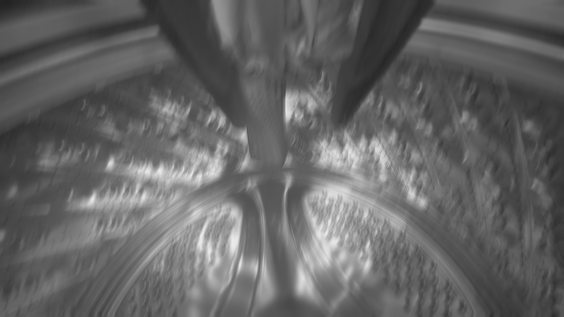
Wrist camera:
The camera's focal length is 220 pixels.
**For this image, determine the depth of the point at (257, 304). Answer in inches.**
Roughly 9in

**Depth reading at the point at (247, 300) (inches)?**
Roughly 9in

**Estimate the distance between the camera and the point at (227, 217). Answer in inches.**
Roughly 12in

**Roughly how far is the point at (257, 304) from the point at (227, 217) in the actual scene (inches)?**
Roughly 4in

